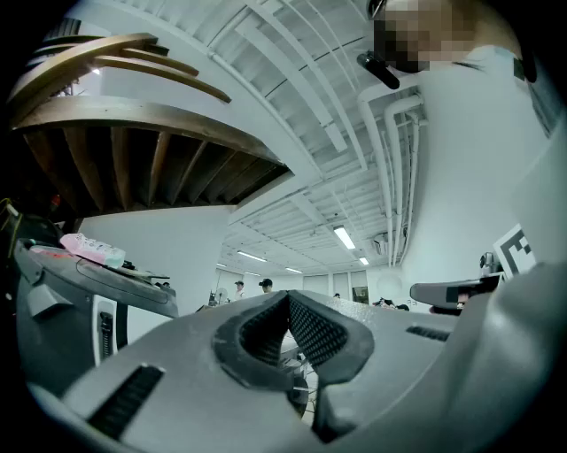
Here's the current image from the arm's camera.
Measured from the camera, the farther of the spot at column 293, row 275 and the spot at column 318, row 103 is the spot at column 293, row 275.
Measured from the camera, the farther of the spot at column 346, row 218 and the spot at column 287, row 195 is the spot at column 346, row 218.
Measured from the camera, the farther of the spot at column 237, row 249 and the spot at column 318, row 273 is the spot at column 318, row 273.
